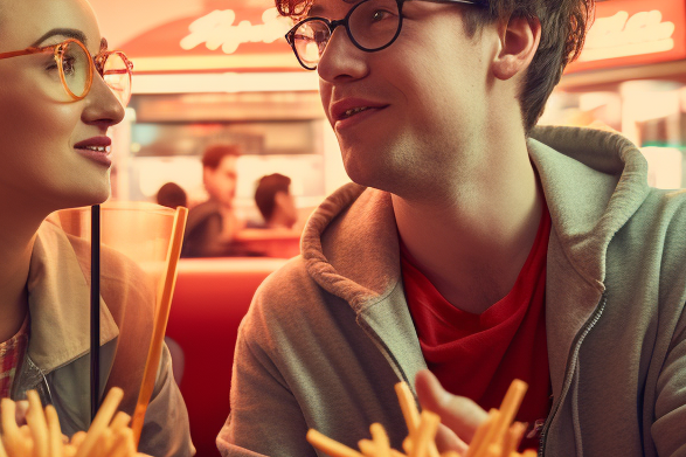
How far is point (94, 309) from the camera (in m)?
1.354
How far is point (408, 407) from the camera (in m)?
0.815
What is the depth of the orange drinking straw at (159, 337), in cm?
103.8
